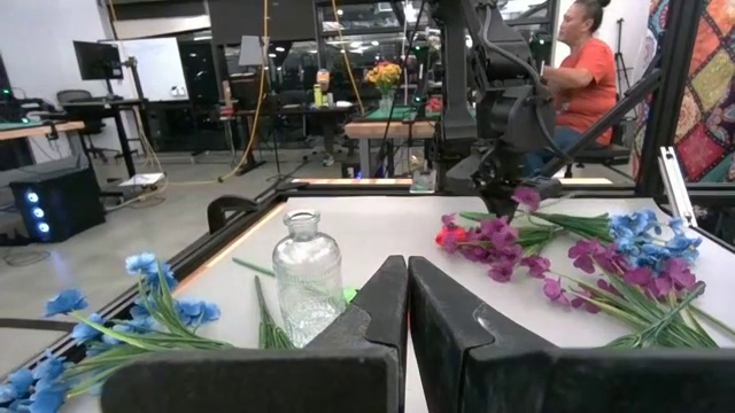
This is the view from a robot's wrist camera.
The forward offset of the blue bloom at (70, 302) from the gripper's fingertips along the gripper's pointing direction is 183 mm.
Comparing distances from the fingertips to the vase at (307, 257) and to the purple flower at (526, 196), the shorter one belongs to the vase.
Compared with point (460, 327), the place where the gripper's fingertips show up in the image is higher.
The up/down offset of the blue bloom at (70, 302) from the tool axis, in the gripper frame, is 134 mm down.
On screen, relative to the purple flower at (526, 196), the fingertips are lower.
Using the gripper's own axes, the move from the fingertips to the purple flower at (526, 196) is 192 mm right, 94 mm down and 368 mm forward.
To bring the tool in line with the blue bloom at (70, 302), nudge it left.
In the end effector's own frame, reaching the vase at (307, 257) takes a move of 70 mm left, 102 mm down and 210 mm forward.
